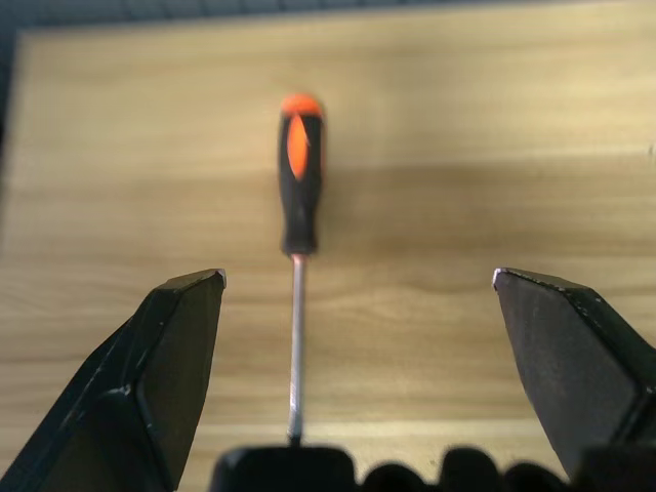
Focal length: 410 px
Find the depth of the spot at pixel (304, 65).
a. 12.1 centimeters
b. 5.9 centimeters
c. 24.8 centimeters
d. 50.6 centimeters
c
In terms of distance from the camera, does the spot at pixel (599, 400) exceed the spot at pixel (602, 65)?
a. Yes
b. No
b
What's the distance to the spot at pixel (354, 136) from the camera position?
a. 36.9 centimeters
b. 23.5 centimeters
b
